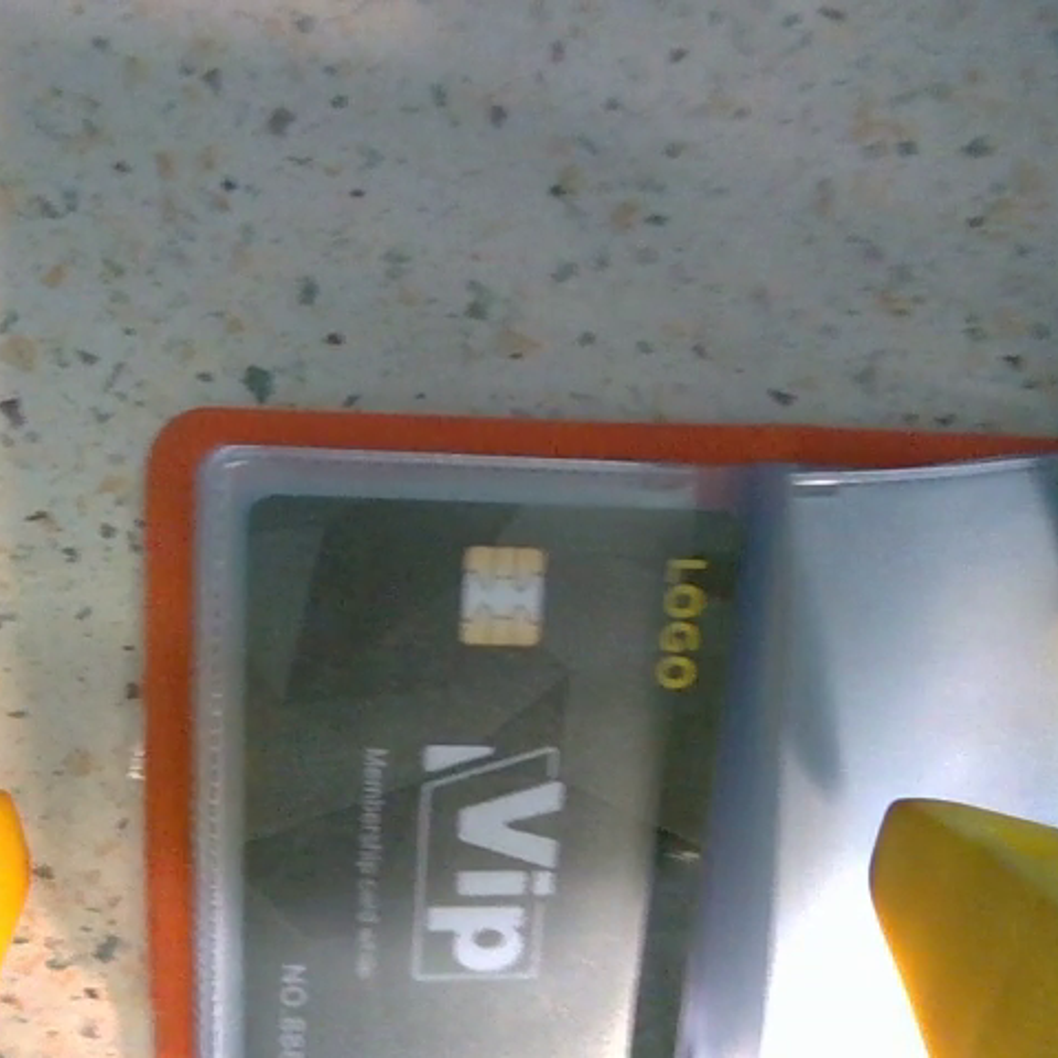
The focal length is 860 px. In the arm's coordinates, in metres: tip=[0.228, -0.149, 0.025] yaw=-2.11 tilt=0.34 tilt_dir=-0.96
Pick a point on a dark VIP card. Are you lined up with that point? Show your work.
Dark VIP card: pixel (479, 882)
Going straight down, the gripper lands at: (430, 786)
Offset right in the picture ≈ 0.007 m
Offset up in the picture ≈ -0.013 m
Picture right, in the arm's axes = (cos(yaw), sin(yaw)) = (cos(-2.11), sin(-2.11)) = (-0.513, -0.858)
Picture up, in the arm's axes = (-sin(yaw), cos(yaw)) = (0.858, -0.513)
Move = offset right × picture right + offset up × picture up = 0.007 × (-0.513, -0.858) + (-0.013) × (0.858, -0.513) = (-0.015, 0.001) m
Goal = tip + move = (0.228, -0.149) + (-0.015, 0.001) = (0.213, -0.148) m
Length of the move = √((-0.015)² + 0.001²) = 0.015 m
Lined up (within 0.02 m)? 0.015 < 0.02, so yes
